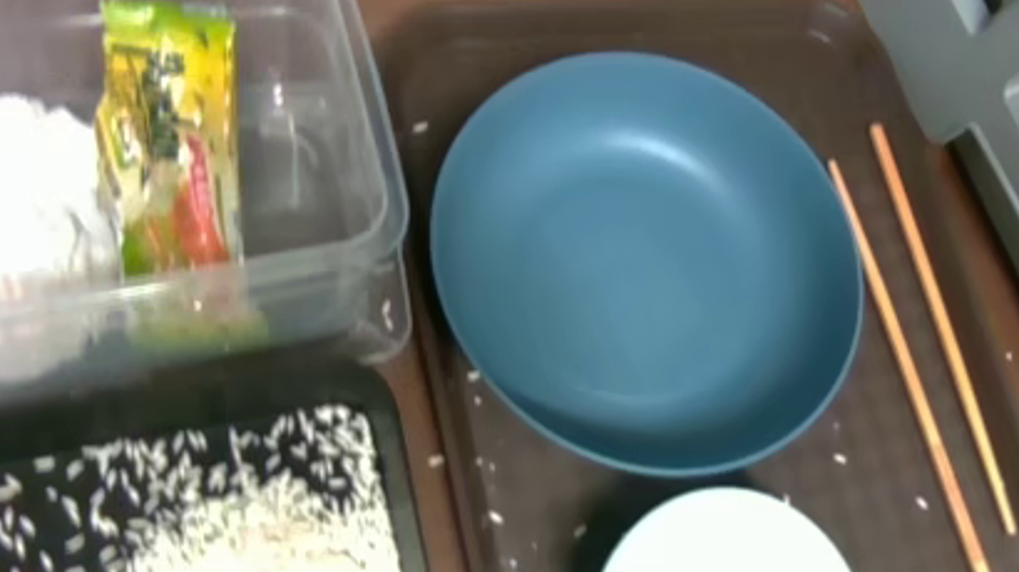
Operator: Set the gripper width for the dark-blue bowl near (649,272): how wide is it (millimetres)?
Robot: Approximately 198 mm
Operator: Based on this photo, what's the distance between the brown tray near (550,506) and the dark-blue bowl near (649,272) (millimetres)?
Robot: Approximately 125 mm
